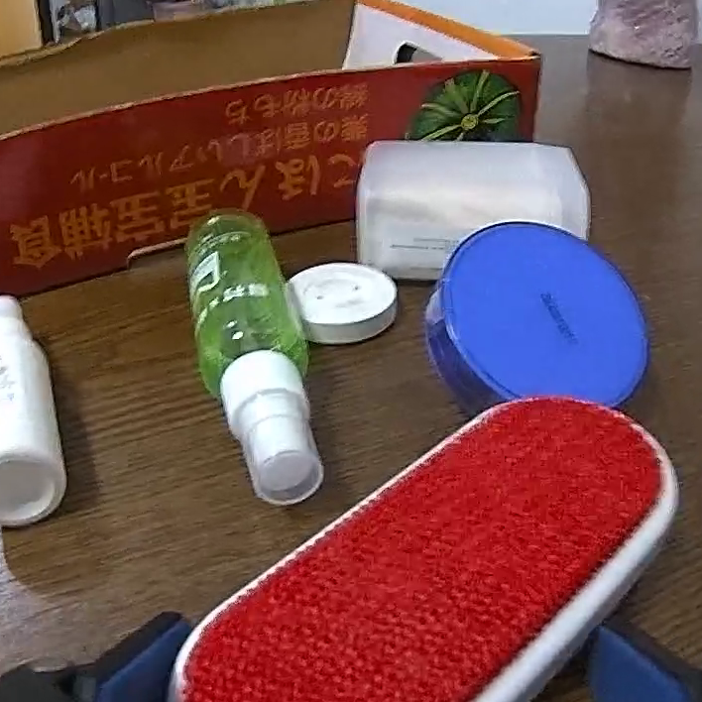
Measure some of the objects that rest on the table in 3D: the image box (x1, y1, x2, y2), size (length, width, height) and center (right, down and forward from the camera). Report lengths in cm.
white round cap: [220, 350, 323, 506], [3.9, 2.1, 2.6], [-2.1, 2.4, 19.3] cm

